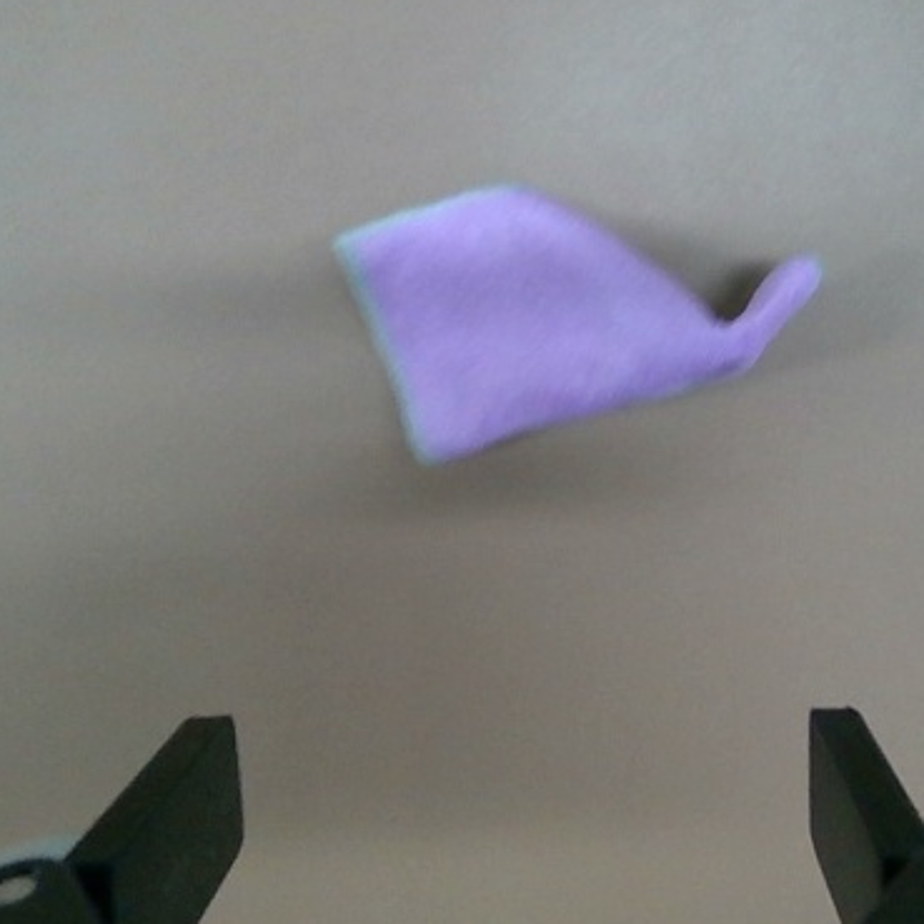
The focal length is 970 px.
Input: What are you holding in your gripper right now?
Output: Nothing; the jaws are open
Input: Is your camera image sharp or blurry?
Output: Somewhat blurry
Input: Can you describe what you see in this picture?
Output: A crumpled purple cloth with a pale bluish edge lies on a plain grey-brown surface, with two dark gripper fingers visible at the bottom corners.
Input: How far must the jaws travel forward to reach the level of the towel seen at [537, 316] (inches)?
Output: 12.1 in
